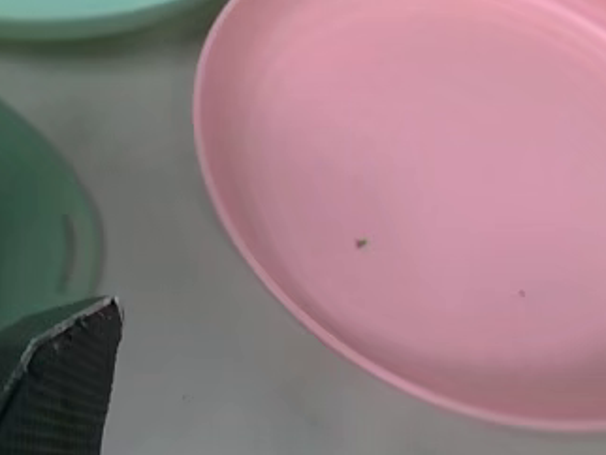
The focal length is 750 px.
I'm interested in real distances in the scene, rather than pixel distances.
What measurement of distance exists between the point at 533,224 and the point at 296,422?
0.102 metres

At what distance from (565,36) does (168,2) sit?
14.6cm

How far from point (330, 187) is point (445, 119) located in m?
0.053

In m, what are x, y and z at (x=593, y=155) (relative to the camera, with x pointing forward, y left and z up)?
(0.254, -0.099, 0.024)

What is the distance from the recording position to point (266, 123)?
0.763 feet

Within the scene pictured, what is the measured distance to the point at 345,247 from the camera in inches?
8.45

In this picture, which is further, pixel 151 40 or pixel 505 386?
pixel 151 40

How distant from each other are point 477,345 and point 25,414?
154 mm

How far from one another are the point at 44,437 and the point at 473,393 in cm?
13.7

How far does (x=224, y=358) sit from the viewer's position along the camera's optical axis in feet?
0.626

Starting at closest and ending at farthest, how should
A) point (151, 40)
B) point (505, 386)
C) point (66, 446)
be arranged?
point (66, 446) < point (505, 386) < point (151, 40)

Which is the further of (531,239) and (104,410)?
(531,239)

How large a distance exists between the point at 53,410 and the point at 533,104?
0.224 m

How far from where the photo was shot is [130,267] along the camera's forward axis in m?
0.201

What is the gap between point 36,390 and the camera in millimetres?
72

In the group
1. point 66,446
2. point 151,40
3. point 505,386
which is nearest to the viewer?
point 66,446

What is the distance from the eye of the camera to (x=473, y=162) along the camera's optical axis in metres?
0.244

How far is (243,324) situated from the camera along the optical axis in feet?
0.648

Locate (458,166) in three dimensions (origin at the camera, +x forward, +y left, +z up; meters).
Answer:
(0.241, -0.050, 0.019)

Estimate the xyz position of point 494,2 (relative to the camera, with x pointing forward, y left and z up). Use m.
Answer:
(0.278, -0.070, 0.083)

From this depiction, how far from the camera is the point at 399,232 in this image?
0.222m

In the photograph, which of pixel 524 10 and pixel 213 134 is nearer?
pixel 213 134

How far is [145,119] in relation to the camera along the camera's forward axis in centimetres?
23.1
